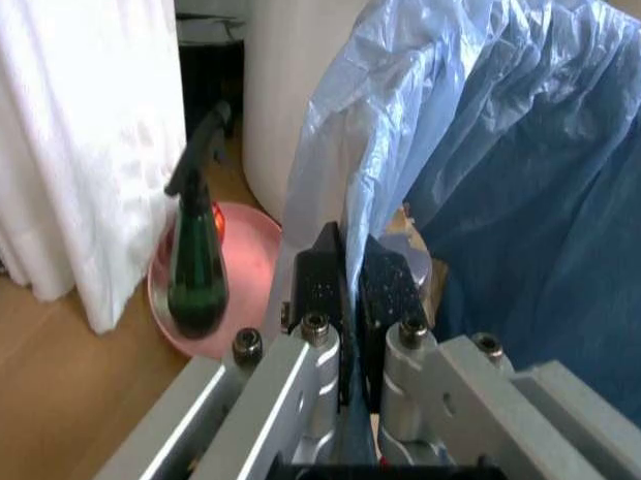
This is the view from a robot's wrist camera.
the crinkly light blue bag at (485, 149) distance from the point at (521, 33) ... 5.6 cm.
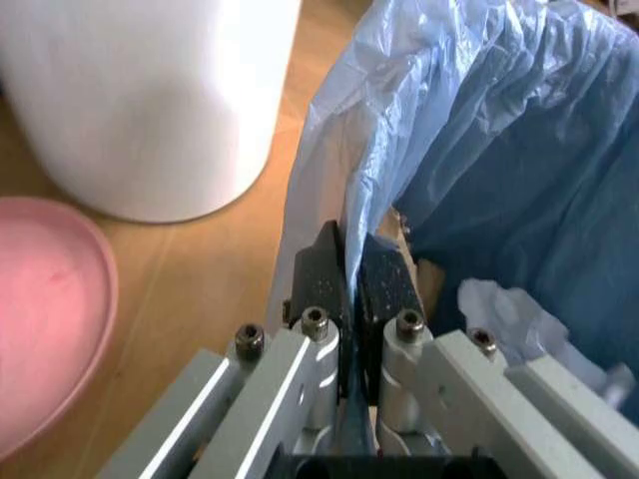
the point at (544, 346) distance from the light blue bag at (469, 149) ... 12.5 cm.
